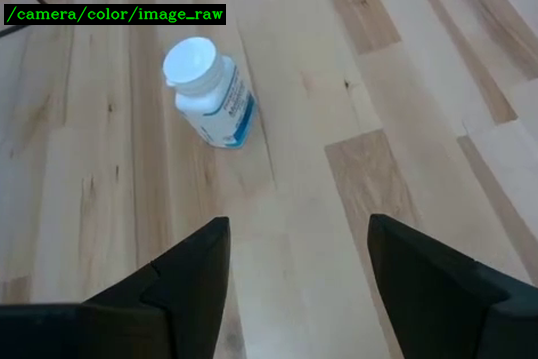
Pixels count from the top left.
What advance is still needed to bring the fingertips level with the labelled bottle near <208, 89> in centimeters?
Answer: 15.8
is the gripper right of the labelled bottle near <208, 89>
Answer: yes
